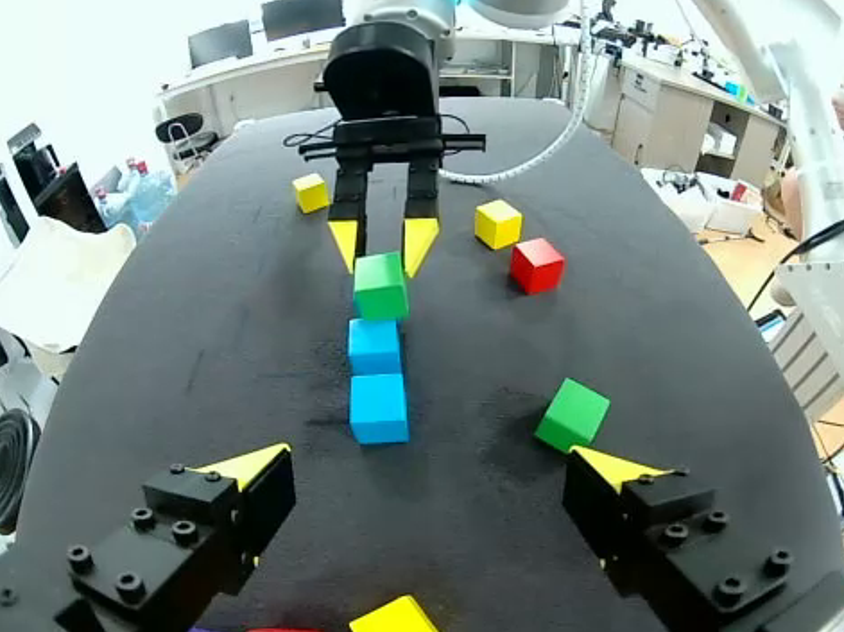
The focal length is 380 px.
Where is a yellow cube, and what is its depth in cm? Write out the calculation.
Location: (495, 221)
Edge pixels: (475, 224), (522, 224)
Size in the image = 522 - 475 = 47 px
Actual size ≈ 4.2 cm
Depth = focal length * actual size / size in the image = 380 * 4.2 / 47 = 34.0 cm
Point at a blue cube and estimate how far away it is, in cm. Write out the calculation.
Location: (377, 394)
Edge pixels: (378, 375), (378, 443)
Size in the image = 443 - 375 = 68 px
Actual size ≈ 4.0 cm
Depth = focal length * actual size / size in the image = 380 * 4.0 / 68 = 22.4 cm
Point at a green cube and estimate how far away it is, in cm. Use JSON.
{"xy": [576, 414], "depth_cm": 19.5}
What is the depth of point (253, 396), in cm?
24.0
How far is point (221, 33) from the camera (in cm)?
206.9
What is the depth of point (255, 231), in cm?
37.6
